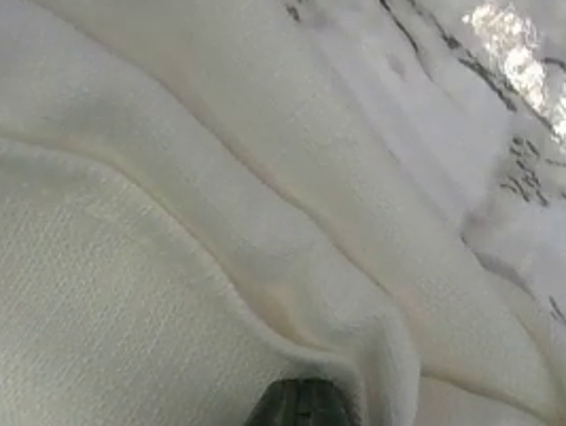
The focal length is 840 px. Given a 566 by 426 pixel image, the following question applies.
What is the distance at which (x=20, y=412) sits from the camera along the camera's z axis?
14.7 cm

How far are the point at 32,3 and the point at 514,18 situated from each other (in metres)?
0.075

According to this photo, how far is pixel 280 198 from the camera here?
0.140 meters

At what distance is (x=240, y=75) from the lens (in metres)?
0.135

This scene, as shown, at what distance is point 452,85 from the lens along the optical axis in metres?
0.138

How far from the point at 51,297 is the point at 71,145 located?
0.026 metres

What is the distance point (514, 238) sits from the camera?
145 millimetres

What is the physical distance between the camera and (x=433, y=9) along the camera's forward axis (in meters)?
0.134

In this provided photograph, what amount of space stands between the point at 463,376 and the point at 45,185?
0.078 m

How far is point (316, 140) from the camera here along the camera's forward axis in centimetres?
13.7

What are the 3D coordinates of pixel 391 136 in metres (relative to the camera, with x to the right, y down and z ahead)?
(0.018, -0.013, 0.141)

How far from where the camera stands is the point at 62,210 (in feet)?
0.454

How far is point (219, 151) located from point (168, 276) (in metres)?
0.022

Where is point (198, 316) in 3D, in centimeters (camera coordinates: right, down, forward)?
(-1.4, 1.8, 14.1)

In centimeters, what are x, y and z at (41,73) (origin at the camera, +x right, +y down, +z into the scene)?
(-3.7, -2.1, 13.2)

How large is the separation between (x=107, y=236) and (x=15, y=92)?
0.086 feet

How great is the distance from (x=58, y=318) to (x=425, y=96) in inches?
2.82

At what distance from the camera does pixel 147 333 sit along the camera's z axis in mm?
142
